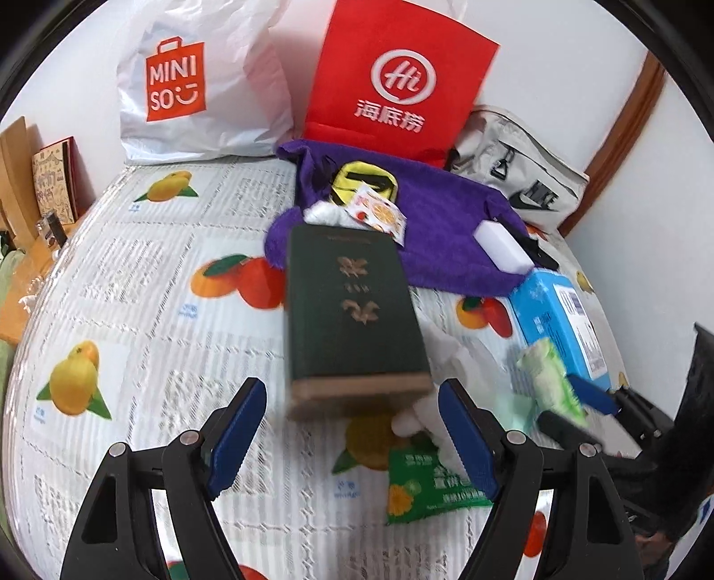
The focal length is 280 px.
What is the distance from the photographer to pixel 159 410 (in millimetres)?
141

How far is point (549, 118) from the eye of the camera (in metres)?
0.379

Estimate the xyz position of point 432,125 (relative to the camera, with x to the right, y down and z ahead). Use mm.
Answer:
(117, -270, 322)

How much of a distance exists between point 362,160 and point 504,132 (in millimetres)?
259

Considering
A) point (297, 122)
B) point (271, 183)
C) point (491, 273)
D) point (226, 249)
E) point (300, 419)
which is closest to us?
point (300, 419)

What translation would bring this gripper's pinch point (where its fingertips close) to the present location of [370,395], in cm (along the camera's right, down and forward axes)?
(0.9, 0.8, 0.2)

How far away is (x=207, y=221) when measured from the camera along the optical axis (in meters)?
0.238

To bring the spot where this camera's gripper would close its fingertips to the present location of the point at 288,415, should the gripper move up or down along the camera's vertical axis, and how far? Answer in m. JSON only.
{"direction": "down", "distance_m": 0.032}

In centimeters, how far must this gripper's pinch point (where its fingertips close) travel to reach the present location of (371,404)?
3.0

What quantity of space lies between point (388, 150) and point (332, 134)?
87 millimetres

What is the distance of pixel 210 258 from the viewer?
217 mm

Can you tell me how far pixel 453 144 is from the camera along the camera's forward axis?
0.353 m

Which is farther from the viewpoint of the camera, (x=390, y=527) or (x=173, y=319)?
(x=173, y=319)

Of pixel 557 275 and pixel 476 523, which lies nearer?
pixel 476 523

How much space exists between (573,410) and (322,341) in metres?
0.176

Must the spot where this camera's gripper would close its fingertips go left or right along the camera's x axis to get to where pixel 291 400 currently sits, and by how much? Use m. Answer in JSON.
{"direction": "left", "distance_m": 0.030}

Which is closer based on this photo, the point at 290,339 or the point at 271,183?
the point at 290,339

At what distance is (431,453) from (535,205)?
485mm

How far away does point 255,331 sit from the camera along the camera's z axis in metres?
0.195

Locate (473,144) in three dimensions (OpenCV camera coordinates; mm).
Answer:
(206, -282, 372)

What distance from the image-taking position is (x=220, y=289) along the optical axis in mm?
205

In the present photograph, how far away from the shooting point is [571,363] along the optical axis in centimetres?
20.5

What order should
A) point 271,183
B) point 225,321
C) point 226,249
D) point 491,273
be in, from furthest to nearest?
1. point 271,183
2. point 491,273
3. point 226,249
4. point 225,321

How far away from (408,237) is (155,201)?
0.978 ft

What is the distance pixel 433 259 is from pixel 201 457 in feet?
0.758

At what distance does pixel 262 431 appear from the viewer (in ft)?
0.520

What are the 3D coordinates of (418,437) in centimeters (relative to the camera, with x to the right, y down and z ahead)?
(4.8, 9.3, 18.1)
